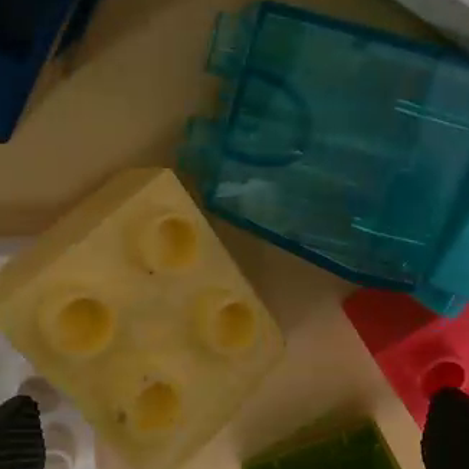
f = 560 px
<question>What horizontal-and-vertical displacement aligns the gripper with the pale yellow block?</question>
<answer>0.015 meters to the left, then 0.019 meters up.</answer>
